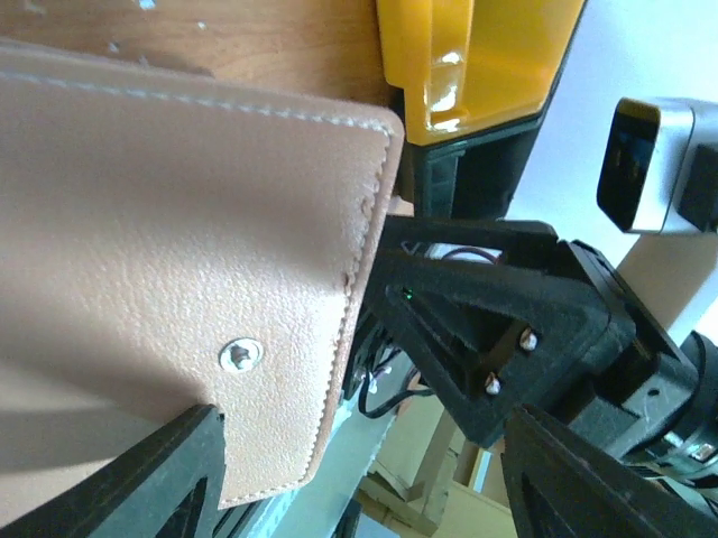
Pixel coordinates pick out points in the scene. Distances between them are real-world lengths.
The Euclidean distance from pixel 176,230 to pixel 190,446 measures 3.9 cm.
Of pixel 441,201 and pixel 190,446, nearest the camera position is pixel 190,446.
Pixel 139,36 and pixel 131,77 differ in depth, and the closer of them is pixel 131,77.
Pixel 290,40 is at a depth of 14.4 cm.
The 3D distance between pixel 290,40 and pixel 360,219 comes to 8.7 cm.
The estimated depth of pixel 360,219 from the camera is 9.1 cm.
